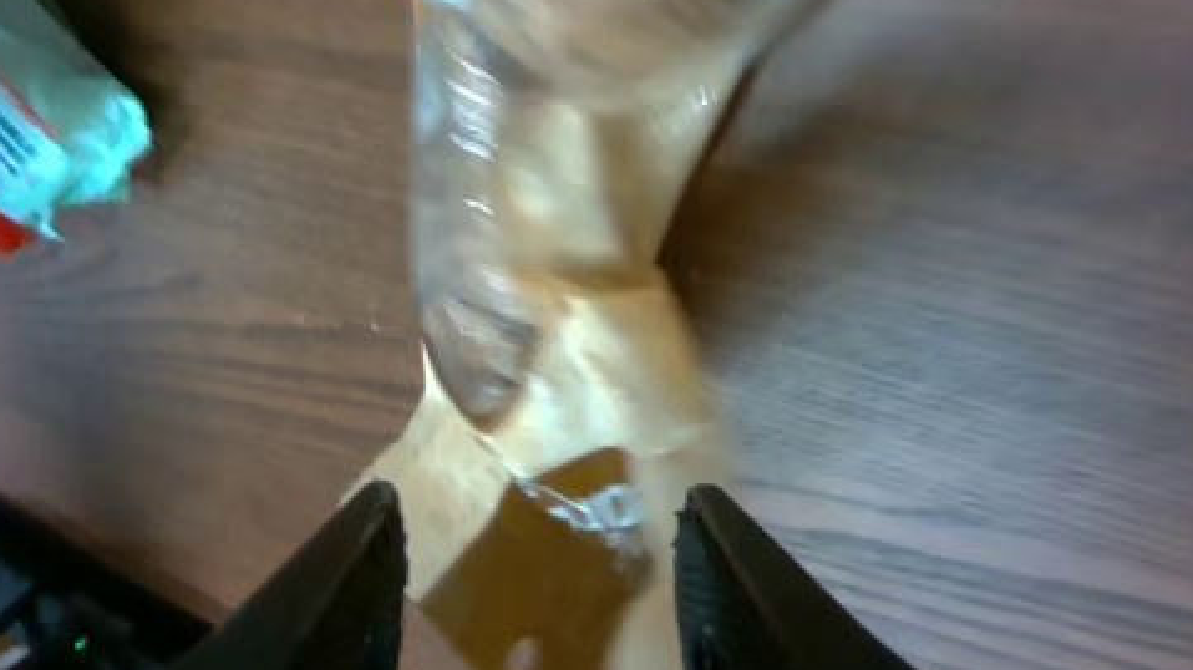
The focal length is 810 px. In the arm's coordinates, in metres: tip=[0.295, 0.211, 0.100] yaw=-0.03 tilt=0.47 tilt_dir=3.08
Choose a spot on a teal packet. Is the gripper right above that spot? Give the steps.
Teal packet: pixel (36, 123)
Going straight down, the gripper lands at: (758, 211)
Offset right in the picture ~ -0.207 m
Offset up in the picture ~ 0.003 m
Picture right, in the arm's axes = (cos(yaw), sin(yaw)) = (cos(-0.03), sin(-0.03)) = (1.000, -0.030)
Picture up, in the arm's axes = (-sin(yaw), cos(yaw)) = (0.030, 1.000)
Move = offset right * picture right + offset up * picture up = -0.207 * (1.000, -0.030) + 0.003 * (0.030, 1.000) = (-0.207, 0.009) m
Goal = tip + move = (0.295, 0.211) + (-0.207, 0.009) = (0.088, 0.220) m
Length of the move = sqrt((-0.207)**2 + 0.009**2) = 0.207 m
Lined up (within 0.02 m)? 0.207 >= 0.02, so no
